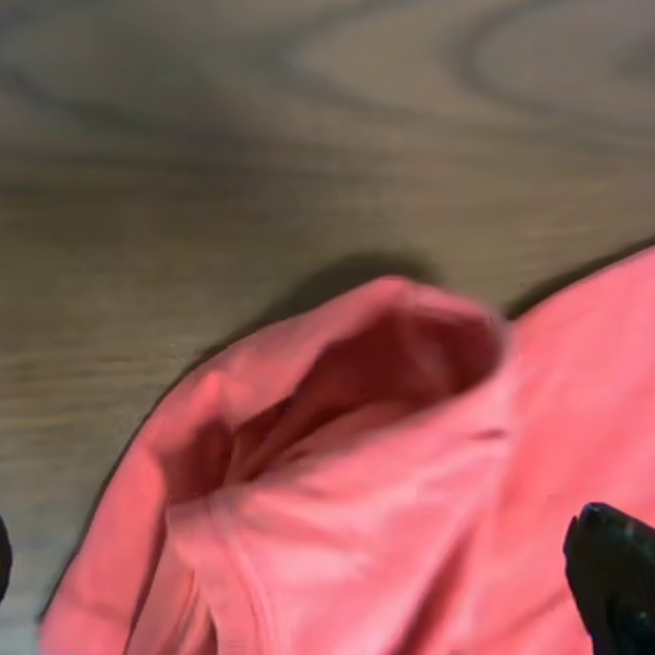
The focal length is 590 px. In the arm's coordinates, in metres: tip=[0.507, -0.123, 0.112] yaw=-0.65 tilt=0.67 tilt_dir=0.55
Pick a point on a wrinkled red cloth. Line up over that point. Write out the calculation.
Wrinkled red cloth: at (364, 466)
Spot straight below the gripper: (193, 474)
Offset right in the image ≈ 0.048 m
Offset up in the image ≈ 0.005 m
Image right, in the arm's axes = (cos(yaw), sin(yaw)) = (cos(-0.65), sin(-0.65)) = (0.796, -0.605)
Image up, in the arm's axes = (-sin(yaw), cos(yaw)) = (0.605, 0.796)
Move = offset right × image right + offset up × image up = 0.048 × (0.796, -0.605) + 0.005 × (0.605, 0.796) = (0.041, -0.025) m
Target = tip + move = (0.507, -0.123) + (0.041, -0.025) = (0.548, -0.148) m
Distance to move = √(0.041² + (-0.025)²) = 0.048 m
Already lined up (within 0.02 m)? 0.048 ≥ 0.02, so no
